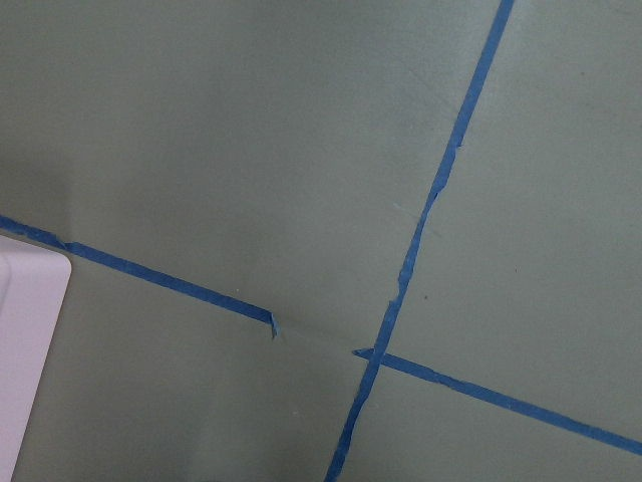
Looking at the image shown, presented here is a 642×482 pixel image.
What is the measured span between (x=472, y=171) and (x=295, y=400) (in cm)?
22.9

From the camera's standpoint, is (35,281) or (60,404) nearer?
(35,281)

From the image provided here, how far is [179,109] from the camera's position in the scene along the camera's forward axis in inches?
14.45

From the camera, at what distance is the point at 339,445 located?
1.207 ft

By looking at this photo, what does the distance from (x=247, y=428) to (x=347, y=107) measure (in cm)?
26.6

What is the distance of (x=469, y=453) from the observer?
0.367m

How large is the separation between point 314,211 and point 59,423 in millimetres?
263

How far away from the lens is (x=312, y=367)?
0.368m

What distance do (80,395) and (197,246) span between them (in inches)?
5.90

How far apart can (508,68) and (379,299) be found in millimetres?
209

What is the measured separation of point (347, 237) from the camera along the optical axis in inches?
14.45

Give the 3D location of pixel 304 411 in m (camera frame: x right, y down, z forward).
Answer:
(-0.014, 0.136, 0.368)

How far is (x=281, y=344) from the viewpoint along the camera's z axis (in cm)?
36.8

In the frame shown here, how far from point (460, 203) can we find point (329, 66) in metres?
0.150

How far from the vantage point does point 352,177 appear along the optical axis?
0.367 metres

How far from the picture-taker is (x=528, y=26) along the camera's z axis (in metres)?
0.366

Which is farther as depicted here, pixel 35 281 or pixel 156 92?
pixel 156 92

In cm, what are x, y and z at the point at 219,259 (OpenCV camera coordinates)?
(-8.2, 1.6, 36.8)

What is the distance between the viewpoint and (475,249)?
0.367m

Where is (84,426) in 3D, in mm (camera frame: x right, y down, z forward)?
(-189, 148, 368)
